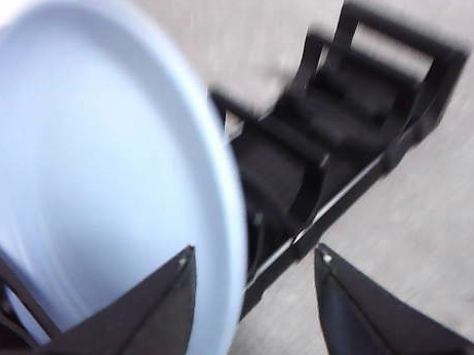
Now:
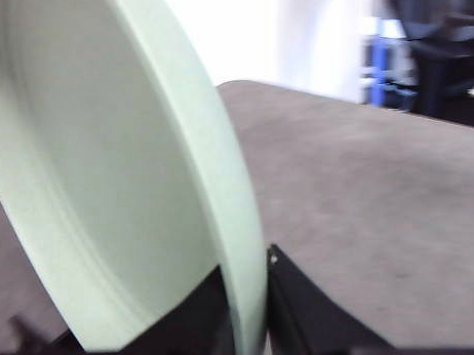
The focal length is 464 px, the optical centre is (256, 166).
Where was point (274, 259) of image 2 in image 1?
on the gripper
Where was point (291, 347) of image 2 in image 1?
on the gripper
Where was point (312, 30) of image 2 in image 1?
out of view
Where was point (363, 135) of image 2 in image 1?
out of view
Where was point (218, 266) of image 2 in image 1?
on the gripper
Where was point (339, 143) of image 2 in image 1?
out of view
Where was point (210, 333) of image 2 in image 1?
on the gripper
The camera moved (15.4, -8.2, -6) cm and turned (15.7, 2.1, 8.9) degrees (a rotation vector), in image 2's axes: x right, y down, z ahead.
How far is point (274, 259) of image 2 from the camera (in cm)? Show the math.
Same point in image 1: it moves with the camera, so can't triangulate
Estimated depth ≈ 12.0 cm
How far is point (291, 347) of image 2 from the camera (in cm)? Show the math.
Same point in image 1: it moves with the camera, so can't triangulate
Estimated depth ≈ 9.9 cm
